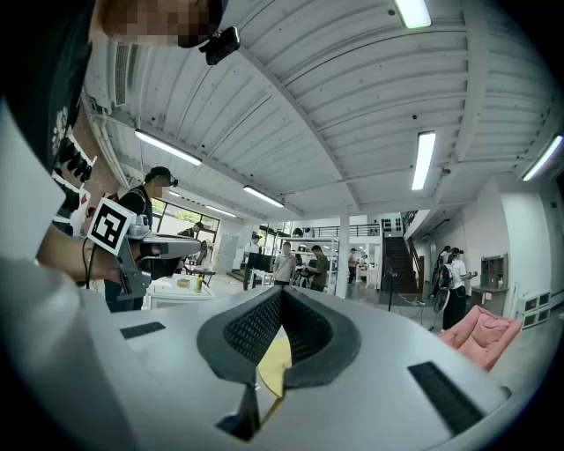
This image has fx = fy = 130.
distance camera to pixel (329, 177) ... 2.62 meters
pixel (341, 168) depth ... 2.25 meters
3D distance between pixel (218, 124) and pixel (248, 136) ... 0.50 meters
